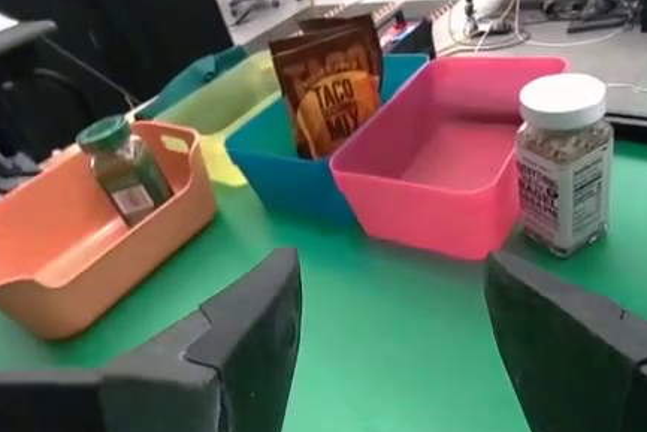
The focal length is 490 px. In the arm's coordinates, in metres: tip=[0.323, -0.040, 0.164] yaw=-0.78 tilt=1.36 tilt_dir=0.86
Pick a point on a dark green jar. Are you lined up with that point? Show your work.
Dark green jar: at (124, 168)
Where the gripper would land if lowered straight down: below the picture
Gap right in the picture: about -0.242 m
Gap up in the picture: about 0.274 m
Picture right, in the arm's axes = (cos(yaw), sin(yaw)) = (cos(-0.78), sin(-0.78)) = (0.711, -0.703)
Picture up, in the arm's axes = (-sin(yaw), cos(yaw)) = (0.703, 0.711)
Move = gap right * picture right + gap up * picture up = -0.242 * (0.711, -0.703) + 0.274 * (0.703, 0.711) = (0.021, 0.365) m
Goal = tip + move = (0.323, -0.040) + (0.021, 0.365) = (0.344, 0.325) m
Length of the move = sqrt(0.021^2 + 0.365^2) = 0.366 m
Lined up (within 0.02 m)? 0.366 >= 0.02, so no
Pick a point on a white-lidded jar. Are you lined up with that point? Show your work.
White-lidded jar: at (565, 162)
Where the gripper would land if lowered straight down: below the picture
Gap right in the picture: about 0.083 m
Gap up in the picture: about 0.154 m
Picture right, in the arm's axes = (cos(yaw), sin(yaw)) = (cos(-0.78), sin(-0.78)) = (0.711, -0.703)
Picture up, in the arm's axes = (-sin(yaw), cos(yaw)) = (0.703, 0.711)
Move = gap right * picture right + gap up * picture up = 0.083 * (0.711, -0.703) + 0.154 * (0.703, 0.711) = (0.167, 0.051) m
Goal = tip + move = (0.323, -0.040) + (0.167, 0.051) = (0.490, 0.011) m
Length of the move = sqrt(0.167^2 + 0.051^2) = 0.175 m
Lined up (within 0.02 m)? 0.175 >= 0.02, so no
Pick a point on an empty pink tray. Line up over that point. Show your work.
Empty pink tray: at (443, 168)
Where the gripper would land if lowered straight down: below the picture
Gap right in the picture: about 0.018 m
Gap up in the picture: about 0.285 m
Picture right, in the arm's axes = (cos(yaw), sin(yaw)) = (cos(-0.78), sin(-0.78)) = (0.711, -0.703)
Picture up, in the arm's axes = (-sin(yaw), cos(yaw)) = (0.703, 0.711)
Move = gap right * picture right + gap up * picture up = 0.018 * (0.711, -0.703) + 0.285 * (0.703, 0.711) = (0.213, 0.190) m
Goal = tip + move = (0.323, -0.040) + (0.213, 0.190) = (0.536, 0.150) m
Length of the move = sqrt(0.213^2 + 0.190^2) = 0.285 m
Lined up to begin with (within 0.02 m)? 0.285 >= 0.02, so no
